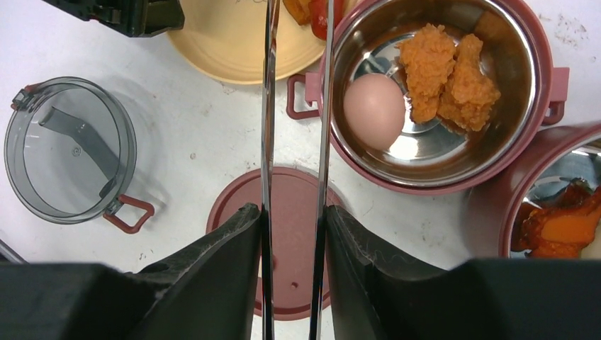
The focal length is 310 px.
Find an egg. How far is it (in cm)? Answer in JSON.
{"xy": [374, 100], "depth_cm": 22.9}
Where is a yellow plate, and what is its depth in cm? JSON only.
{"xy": [220, 40], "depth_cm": 29.8}
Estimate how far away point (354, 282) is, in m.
0.076
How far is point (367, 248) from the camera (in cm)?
8.7
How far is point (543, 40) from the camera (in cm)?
18.3
